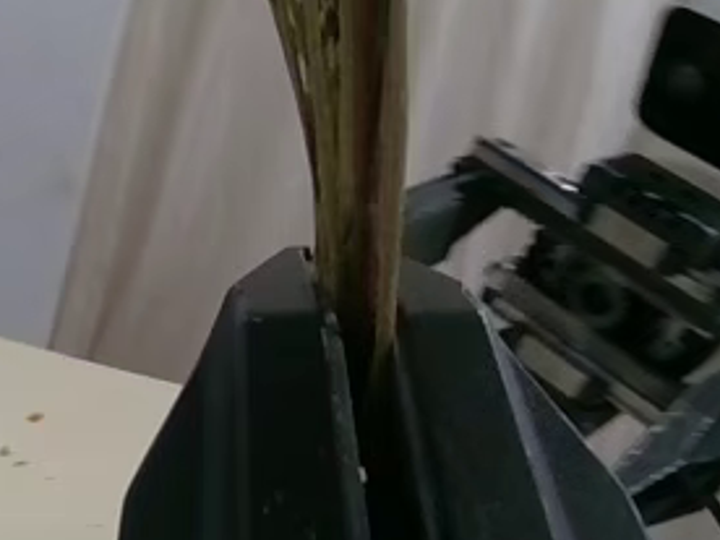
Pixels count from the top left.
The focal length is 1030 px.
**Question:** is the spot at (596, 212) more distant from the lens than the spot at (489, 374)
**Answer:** Yes.

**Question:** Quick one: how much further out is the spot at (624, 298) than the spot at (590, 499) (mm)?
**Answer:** About 191 millimeters.

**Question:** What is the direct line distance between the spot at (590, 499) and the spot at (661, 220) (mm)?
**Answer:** About 193 millimeters.

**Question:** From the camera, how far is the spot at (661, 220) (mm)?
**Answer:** About 254 millimeters.

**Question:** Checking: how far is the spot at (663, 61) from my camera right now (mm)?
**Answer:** About 254 millimeters.

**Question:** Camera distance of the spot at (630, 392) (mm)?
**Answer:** About 263 millimeters.

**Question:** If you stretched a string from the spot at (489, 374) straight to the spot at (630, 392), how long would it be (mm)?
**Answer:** About 195 millimeters.

